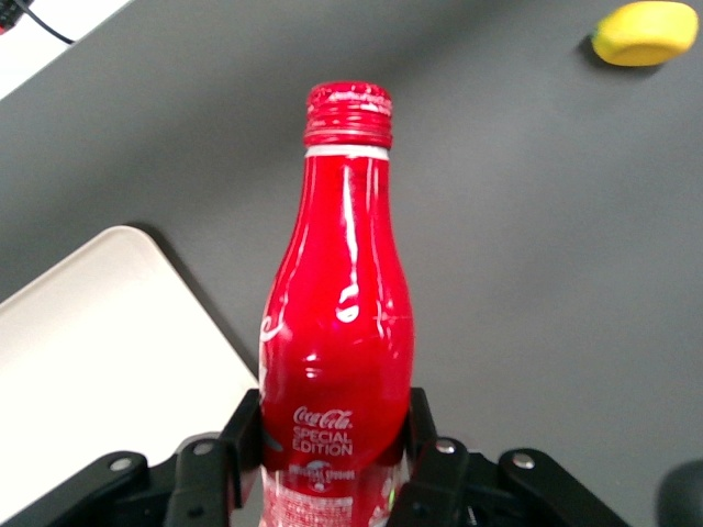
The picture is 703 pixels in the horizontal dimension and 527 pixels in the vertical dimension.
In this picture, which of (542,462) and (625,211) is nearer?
(542,462)

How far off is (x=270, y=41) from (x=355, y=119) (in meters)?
0.35

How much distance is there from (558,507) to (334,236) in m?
0.08

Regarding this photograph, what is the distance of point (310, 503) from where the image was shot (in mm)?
123

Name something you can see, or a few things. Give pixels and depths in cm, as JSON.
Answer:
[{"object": "bottle", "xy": [338, 318], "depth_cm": 11.5}, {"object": "tray", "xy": [100, 363], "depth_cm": 45.1}]

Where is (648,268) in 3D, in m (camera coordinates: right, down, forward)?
(0.307, 0.005, 0.441)

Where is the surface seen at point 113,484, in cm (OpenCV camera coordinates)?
(-5.4, 4.9, 9.3)

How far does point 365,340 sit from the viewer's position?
0.12 m

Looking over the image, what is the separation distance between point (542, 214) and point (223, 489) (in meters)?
0.42

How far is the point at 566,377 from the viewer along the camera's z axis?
18.03 inches

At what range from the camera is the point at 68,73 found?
408 mm

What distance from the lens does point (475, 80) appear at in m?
0.41

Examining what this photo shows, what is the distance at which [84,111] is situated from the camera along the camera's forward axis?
16.27 inches

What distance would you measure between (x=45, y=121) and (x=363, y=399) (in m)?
0.47

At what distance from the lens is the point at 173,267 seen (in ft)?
1.44

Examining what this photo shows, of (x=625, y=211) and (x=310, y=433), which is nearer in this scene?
(x=310, y=433)

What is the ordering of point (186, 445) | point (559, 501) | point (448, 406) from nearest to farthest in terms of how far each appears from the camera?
point (559, 501), point (186, 445), point (448, 406)

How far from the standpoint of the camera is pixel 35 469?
46.9 cm
